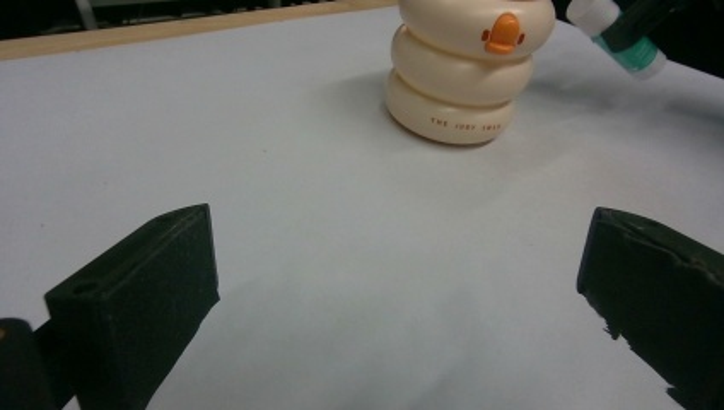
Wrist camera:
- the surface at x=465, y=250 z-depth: 20.5 cm
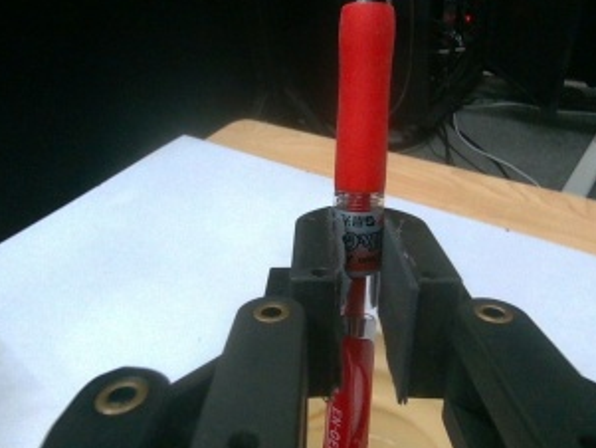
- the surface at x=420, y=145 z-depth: 165.4 cm
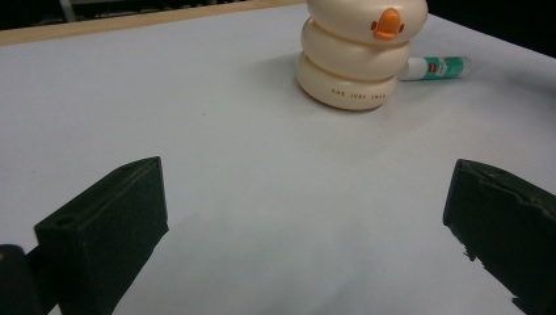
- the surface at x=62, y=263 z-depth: 5.7 cm
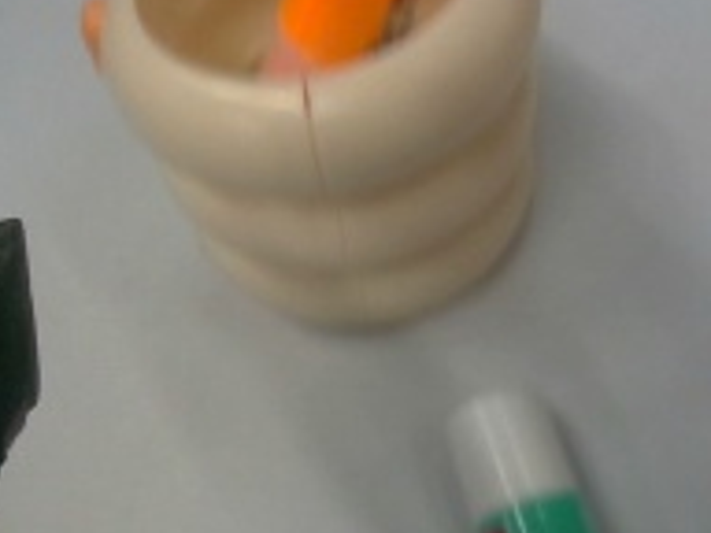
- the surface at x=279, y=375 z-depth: 23.3 cm
